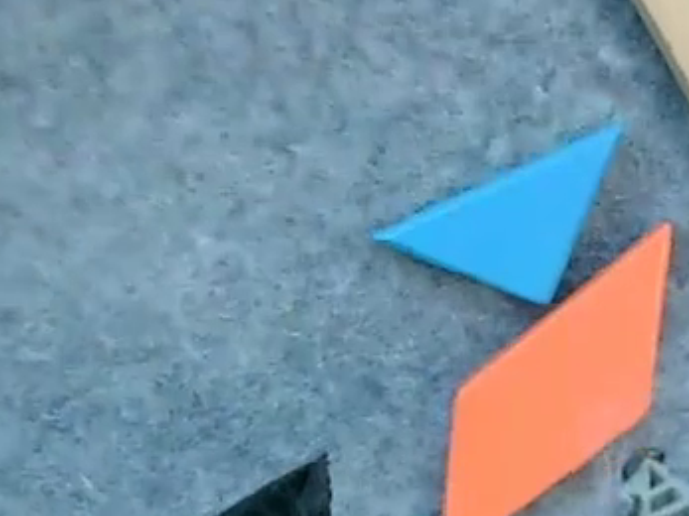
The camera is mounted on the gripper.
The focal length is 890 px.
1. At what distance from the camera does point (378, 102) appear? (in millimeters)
169 mm
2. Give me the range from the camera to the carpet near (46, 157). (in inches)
7.2 in
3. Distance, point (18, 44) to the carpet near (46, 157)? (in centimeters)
2.2 cm
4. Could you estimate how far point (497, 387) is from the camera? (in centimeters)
16.0 cm
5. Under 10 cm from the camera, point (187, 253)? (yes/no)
No
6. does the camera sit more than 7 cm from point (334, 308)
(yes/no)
Yes
